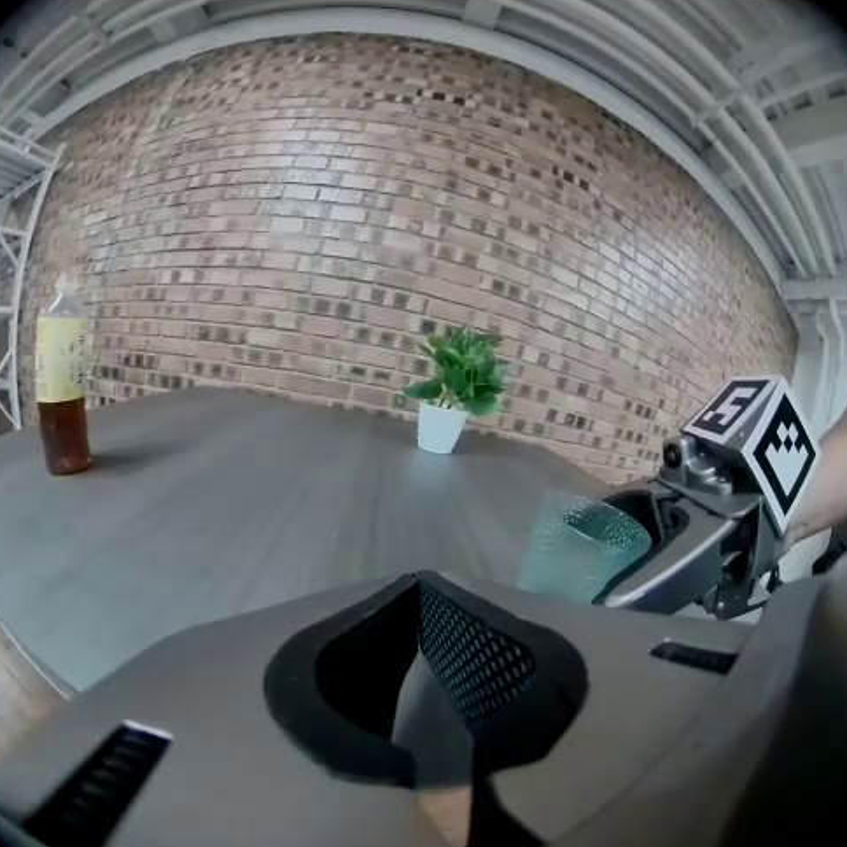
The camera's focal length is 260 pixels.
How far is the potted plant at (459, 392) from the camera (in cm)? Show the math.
Physical size ≈ 16.3 cm
Edges: (422, 381), (499, 404)
Apparent size = √((499 − 422)² + (404 − 381)²) = 80 px
Depth = focal length × physical size ÷ apparent size = 260 × 16.3 ÷ 80 = 53.0 cm
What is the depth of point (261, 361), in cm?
72.3
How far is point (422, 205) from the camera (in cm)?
64.5
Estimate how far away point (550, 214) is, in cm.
68.0
